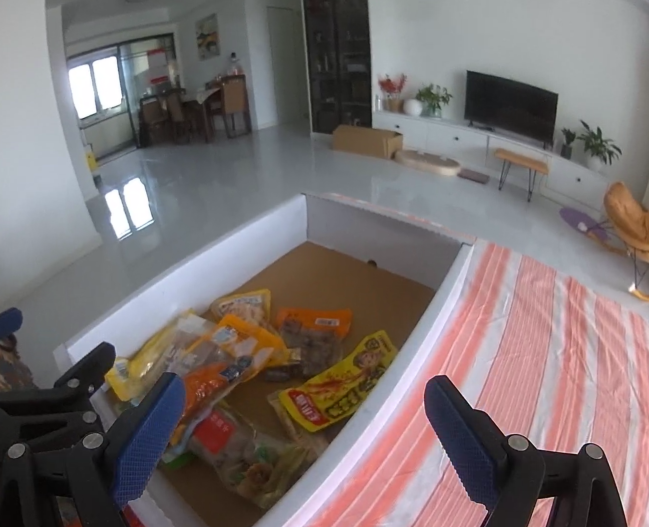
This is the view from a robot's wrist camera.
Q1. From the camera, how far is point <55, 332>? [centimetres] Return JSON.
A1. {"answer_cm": 109.2}

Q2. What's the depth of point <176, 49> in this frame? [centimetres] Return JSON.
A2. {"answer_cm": 391.8}

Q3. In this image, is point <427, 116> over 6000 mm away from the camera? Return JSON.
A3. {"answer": false}

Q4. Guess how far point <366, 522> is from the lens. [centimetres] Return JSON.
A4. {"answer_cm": 21.2}

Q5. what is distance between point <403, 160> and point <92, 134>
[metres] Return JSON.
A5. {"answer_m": 4.356}

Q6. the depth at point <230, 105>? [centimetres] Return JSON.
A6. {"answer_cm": 360.7}

